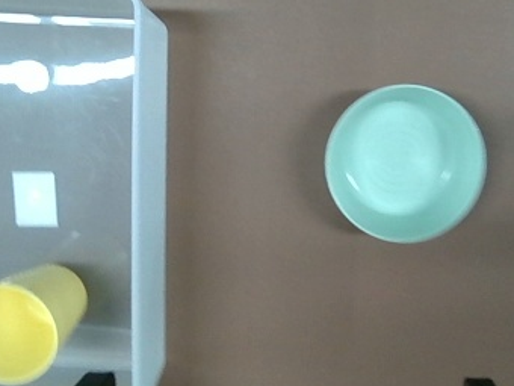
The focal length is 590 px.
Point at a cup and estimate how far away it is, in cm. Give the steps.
Pixel: (15, 321)
Endpoints: (7, 278), (39, 375)
Size in pixels = sqrt((39 - 7)**2 + (375 - 278)**2) = 102 px
Physical size ~ 7.6 cm
Depth = focal length * physical size / size in pixels = 590 * 7.6 / 102 = 44.0 cm
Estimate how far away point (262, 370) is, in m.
0.514
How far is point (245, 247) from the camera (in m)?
0.497
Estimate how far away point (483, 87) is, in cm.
47.8
